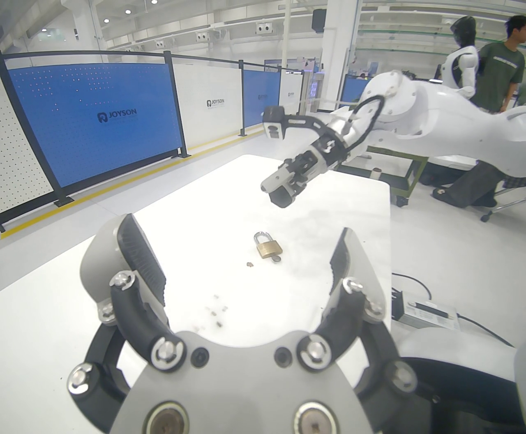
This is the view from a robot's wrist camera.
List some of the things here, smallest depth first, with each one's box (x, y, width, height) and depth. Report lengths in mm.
brass padlock: [254, 231, 29, 31], 402 mm
white power supply box: [392, 291, 68, 39], 877 mm
blue partition panel: [10, 63, 171, 124], 1620 mm
green metal cart: [335, 146, 93, 61], 1764 mm
white partition panel: [174, 64, 68, 86], 2719 mm
blue partition panel: [243, 70, 37, 57], 3624 mm
black speaker: [311, 9, 16, 24], 3713 mm
white partition panel: [279, 71, 23, 44], 4413 mm

